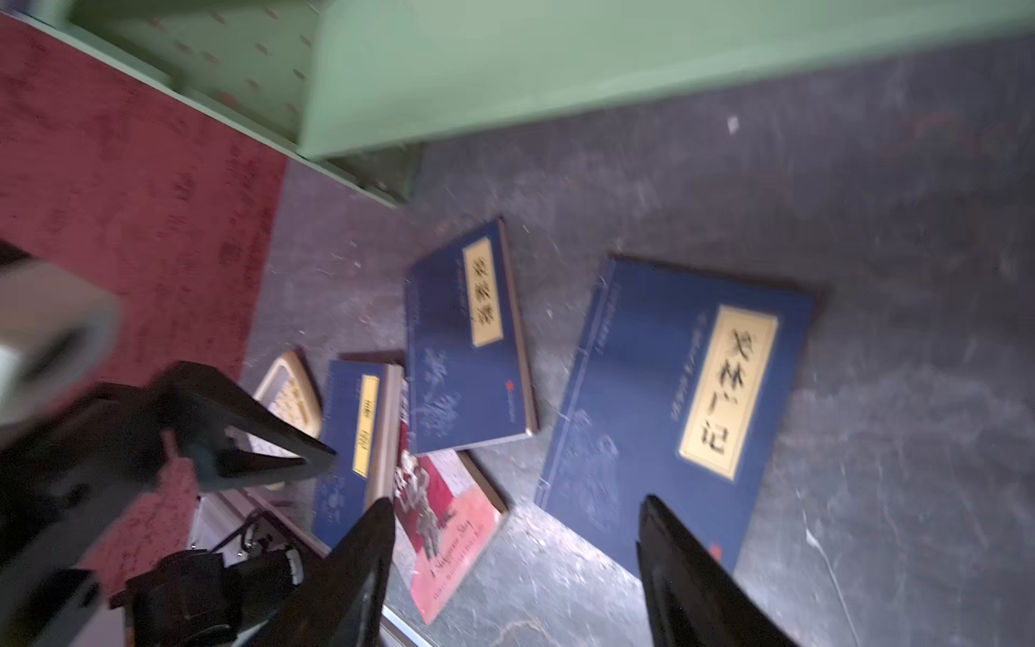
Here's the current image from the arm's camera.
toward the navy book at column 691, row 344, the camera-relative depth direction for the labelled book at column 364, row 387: closer
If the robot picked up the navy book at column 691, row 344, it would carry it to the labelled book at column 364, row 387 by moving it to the left in the frame.
